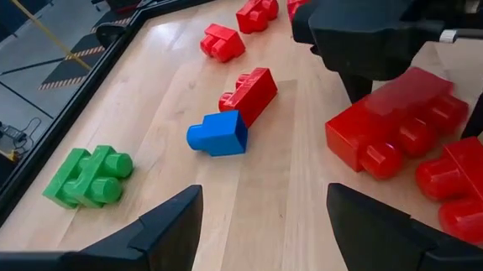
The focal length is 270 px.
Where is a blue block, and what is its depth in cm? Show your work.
Position in the image: (219, 133)
Edge pixels: (186, 137), (247, 131)
Apparent size = sqrt((247 - 186)**2 + (137 - 131)**2) = 61 px
Physical size ~ 6.3 cm
Distance from the camera = focal length * physical size / apparent size = 270 * 6.3 / 61 = 27.9 cm
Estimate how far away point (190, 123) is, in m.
0.33
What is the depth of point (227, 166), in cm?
27.4
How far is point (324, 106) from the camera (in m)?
0.28
